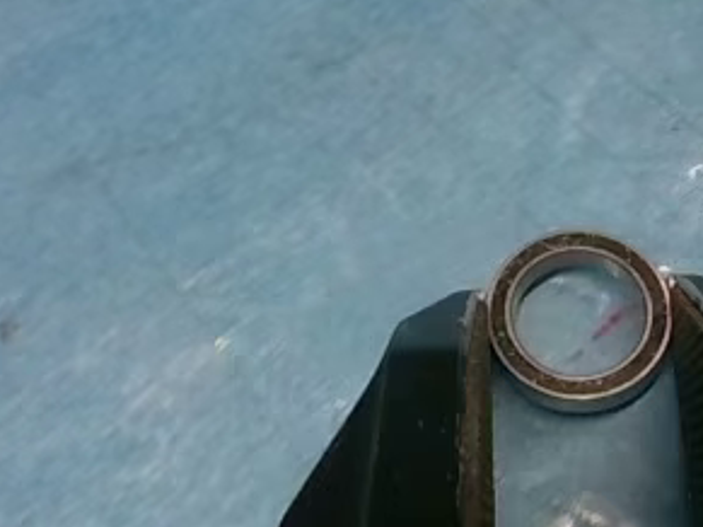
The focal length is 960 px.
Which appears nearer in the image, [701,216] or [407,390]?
[407,390]

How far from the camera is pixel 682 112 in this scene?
0.389 ft

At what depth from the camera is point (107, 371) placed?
114 mm

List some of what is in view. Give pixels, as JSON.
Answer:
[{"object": "small plain ring", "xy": [581, 317]}]

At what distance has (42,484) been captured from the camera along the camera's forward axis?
10.9 cm

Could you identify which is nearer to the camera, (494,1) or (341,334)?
(341,334)

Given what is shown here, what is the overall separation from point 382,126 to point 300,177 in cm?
1.3

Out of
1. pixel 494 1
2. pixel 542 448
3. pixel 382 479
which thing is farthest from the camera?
pixel 494 1

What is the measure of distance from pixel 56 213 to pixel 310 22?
0.043m

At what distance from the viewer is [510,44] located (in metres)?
0.128

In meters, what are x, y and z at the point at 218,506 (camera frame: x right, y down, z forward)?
(-0.013, 0.025, 0.104)

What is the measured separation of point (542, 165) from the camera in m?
0.118

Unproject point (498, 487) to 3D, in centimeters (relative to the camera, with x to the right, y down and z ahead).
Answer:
(1.6, 2.3, 10.0)

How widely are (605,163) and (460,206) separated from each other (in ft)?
0.063

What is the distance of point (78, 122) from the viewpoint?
5.20 inches

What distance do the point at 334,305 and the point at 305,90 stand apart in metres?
0.033

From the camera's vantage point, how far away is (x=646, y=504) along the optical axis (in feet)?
0.317

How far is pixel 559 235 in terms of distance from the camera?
0.110 meters
